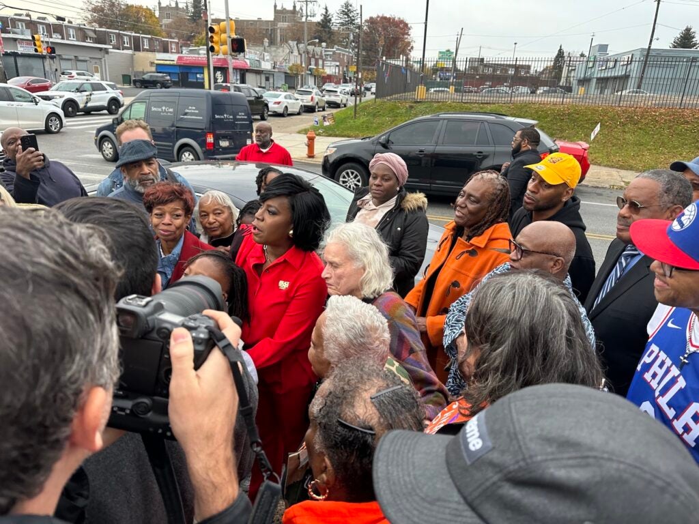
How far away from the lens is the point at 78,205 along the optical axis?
1.29 meters

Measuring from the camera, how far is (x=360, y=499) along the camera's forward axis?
53.6 inches

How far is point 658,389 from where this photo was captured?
1730 millimetres

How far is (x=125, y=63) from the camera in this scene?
5834 centimetres

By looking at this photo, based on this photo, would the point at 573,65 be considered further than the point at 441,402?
Yes

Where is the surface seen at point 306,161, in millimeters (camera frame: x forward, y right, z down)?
(14469, -1357, -3203)

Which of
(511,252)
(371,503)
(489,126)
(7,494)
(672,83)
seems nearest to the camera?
(7,494)

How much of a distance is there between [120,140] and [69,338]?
4246 mm

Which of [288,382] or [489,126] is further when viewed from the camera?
[489,126]

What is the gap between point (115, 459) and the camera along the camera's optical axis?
1.10 metres

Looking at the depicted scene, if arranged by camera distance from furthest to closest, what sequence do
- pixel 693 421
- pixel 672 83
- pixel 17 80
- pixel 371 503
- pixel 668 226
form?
pixel 17 80 → pixel 672 83 → pixel 668 226 → pixel 693 421 → pixel 371 503

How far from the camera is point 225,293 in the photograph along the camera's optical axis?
98.0 inches

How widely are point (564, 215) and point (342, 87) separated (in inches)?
1860

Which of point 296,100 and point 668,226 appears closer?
point 668,226

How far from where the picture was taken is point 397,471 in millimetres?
957

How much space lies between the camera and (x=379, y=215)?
3.64 m

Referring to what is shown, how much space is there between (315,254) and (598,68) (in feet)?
105

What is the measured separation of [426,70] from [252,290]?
935 inches

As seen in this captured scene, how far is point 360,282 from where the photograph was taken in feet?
7.93

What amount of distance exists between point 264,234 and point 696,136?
57.5 feet

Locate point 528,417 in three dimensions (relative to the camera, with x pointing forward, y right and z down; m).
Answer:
(0.81, 0.32, 0.28)

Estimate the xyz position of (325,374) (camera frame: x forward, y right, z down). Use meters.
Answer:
(2.12, -0.11, 0.52)

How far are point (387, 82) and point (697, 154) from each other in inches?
501
